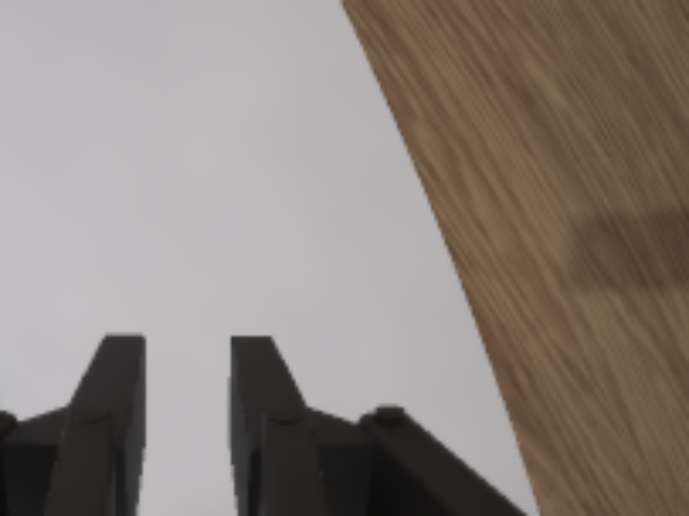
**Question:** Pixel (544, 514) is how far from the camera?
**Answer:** 27.3 centimetres

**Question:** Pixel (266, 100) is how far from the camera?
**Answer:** 22.6 centimetres

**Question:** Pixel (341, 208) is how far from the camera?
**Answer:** 23.7 centimetres

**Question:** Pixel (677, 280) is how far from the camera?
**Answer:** 26.1 centimetres

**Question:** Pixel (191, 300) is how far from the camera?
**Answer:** 23.5 centimetres

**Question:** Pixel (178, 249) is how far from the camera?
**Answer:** 23.1 centimetres

